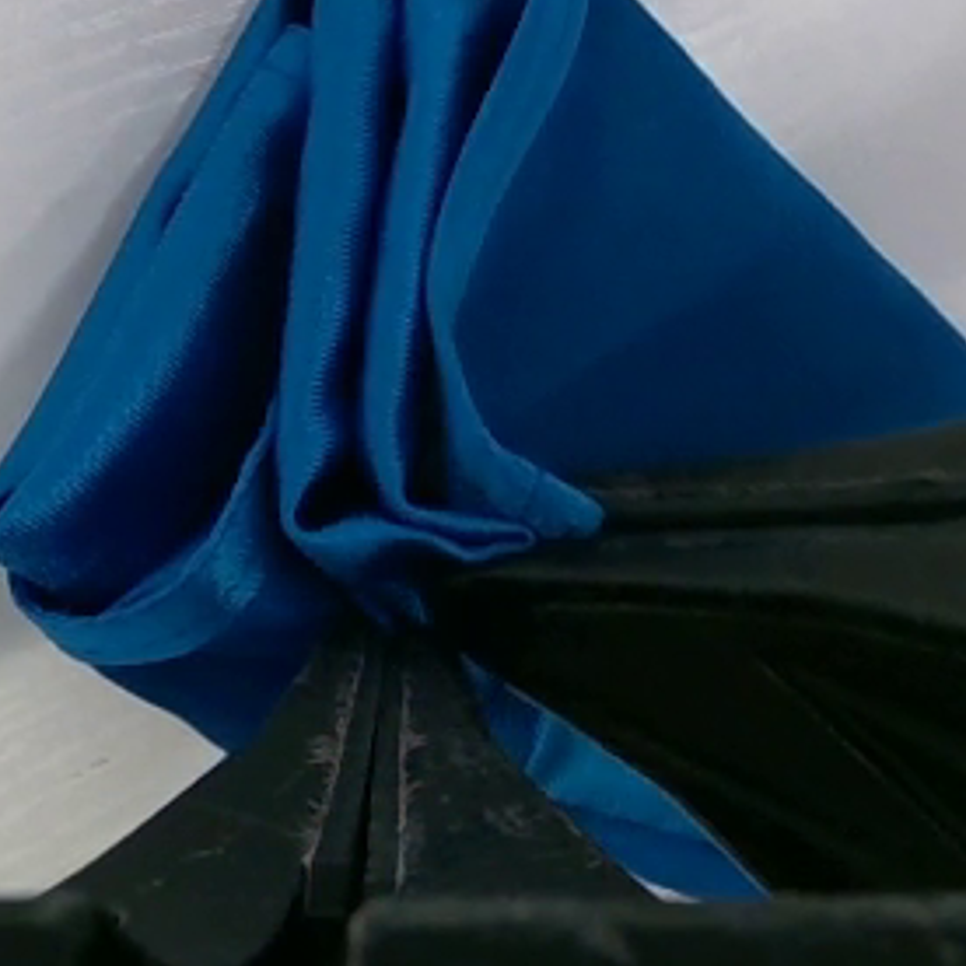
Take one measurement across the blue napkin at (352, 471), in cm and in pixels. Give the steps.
True span: about 9.6 cm
Edge pixels: (131, 688), (727, 107)
Span in pixels = sqrt((727 - 131)^2 + (688 - 107)^2) = 832 px
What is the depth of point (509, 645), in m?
0.134
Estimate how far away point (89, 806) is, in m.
0.181
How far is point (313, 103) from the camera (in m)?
0.140
